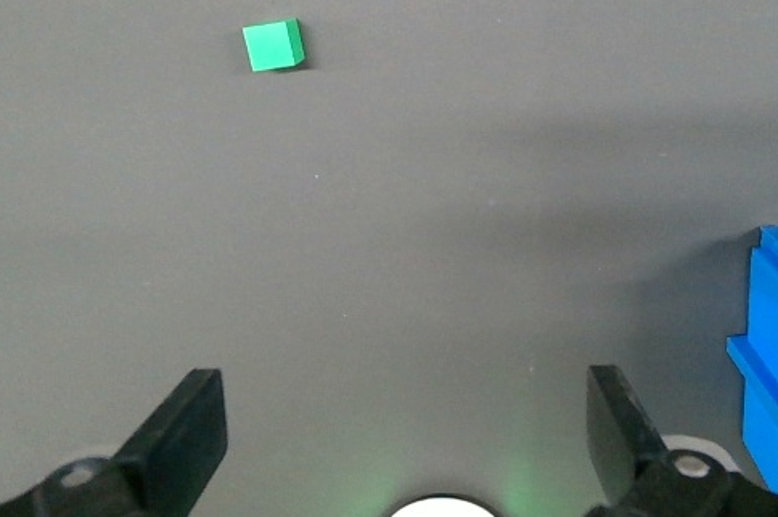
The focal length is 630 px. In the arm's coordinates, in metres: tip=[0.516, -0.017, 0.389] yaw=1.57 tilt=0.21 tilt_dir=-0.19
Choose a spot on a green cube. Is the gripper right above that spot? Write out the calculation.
Green cube: pixel (275, 42)
Where the gripper would land: (452, 112)
Offset right in the image ≈ -0.138 m
Offset up in the image ≈ 0.066 m
Image right, in the arm's axes = (cos(yaw), sin(yaw)) = (cos(1.57), sin(1.57)) = (0.001, 1.000)
Image up, in the arm's axes = (-sin(yaw), cos(yaw)) = (-1.000, 0.001)
Move = offset right × image right + offset up × image up = -0.138 × (0.001, 1.000) + 0.066 × (-1.000, 0.001) = (-0.066, -0.138) m
Goal = tip + move = (0.516, -0.017) + (-0.066, -0.138) = (0.450, -0.155) m
Length of the move = √((-0.066)² + (-0.138)²) = 0.153 m
Lined up (within 0.02 m)? 0.153 ≥ 0.02, so no
